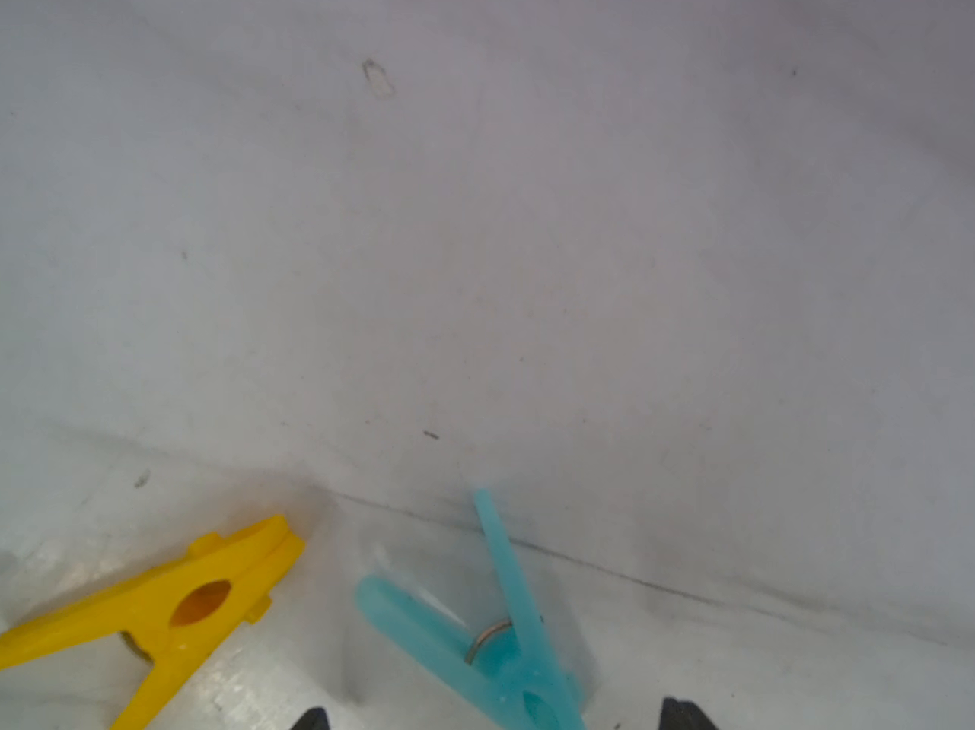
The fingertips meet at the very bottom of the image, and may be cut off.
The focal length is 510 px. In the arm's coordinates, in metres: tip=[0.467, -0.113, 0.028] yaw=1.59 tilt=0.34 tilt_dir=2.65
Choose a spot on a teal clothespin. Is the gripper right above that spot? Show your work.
Teal clothespin: pixel (511, 672)
Going straight down, the gripper lands at: (473, 693)
Gap right in the picture ≈ 0.008 m
Gap up in the picture ≈ 0.004 m
Picture right, in the arm's axes = (cos(yaw), sin(yaw)) = (cos(1.59), sin(1.59)) = (-0.019, 1.000)
Picture up, in the arm's axes = (-sin(yaw), cos(yaw)) = (-1.000, -0.019)
Move = gap right × picture right + gap up × picture up = 0.008 × (-0.019, 1.000) + 0.004 × (-1.000, -0.019) = (-0.004, 0.008) m
Goal = tip + move = (0.467, -0.113) + (-0.004, 0.008) = (0.463, -0.105) m
Length of the move = √((-0.004)² + 0.008²) = 0.009 m
Lined up (within 0.02 m)? 0.009 < 0.02, so yes
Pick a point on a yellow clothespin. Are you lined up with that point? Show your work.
Yellow clothespin: pixel (174, 617)
Going straight down, the gripper lands at: (473, 693)
Gap right in the picture ≈ -0.053 m
Gap up in the picture ≈ 0.021 m
Picture right, in the arm's axes = (cos(yaw), sin(yaw)) = (cos(1.59), sin(1.59)) = (-0.019, 1.000)
Picture up, in the arm's axes = (-sin(yaw), cos(yaw)) = (-1.000, -0.019)
Move = gap right × picture right + gap up × picture up = -0.053 × (-0.019, 1.000) + 0.021 × (-1.000, -0.019) = (-0.020, -0.053) m
Goal = tip + move = (0.467, -0.113) + (-0.020, -0.053) = (0.447, -0.166) m
Length of the move = √((-0.020)² + (-0.053)²) = 0.057 m
Lined up (within 0.02 m)? 0.057 ≥ 0.02, so no
